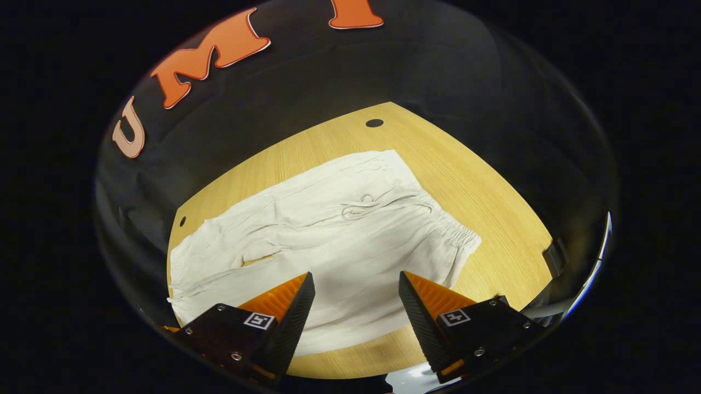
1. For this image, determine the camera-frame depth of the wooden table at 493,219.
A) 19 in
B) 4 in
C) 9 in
C
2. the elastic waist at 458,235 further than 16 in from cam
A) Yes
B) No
B
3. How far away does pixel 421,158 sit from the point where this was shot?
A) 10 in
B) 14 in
B
